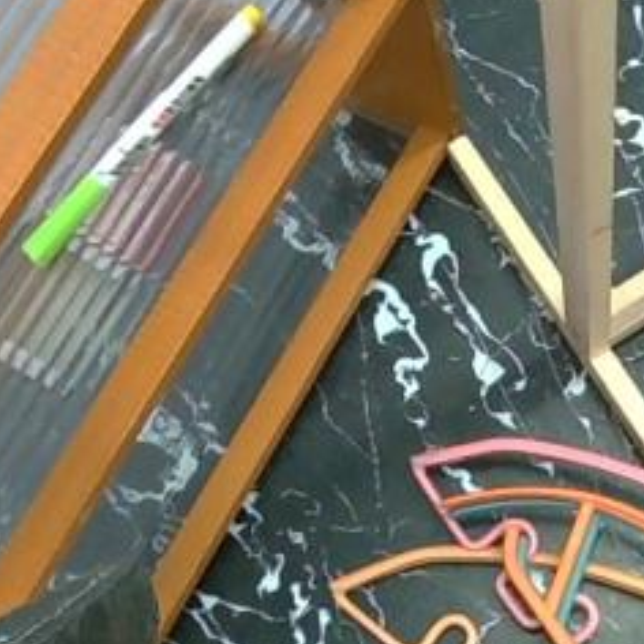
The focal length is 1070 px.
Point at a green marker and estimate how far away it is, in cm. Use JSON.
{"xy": [45, 241], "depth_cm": 43.2}
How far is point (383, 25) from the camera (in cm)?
45.0
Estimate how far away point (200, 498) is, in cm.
54.8
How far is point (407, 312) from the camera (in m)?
0.586
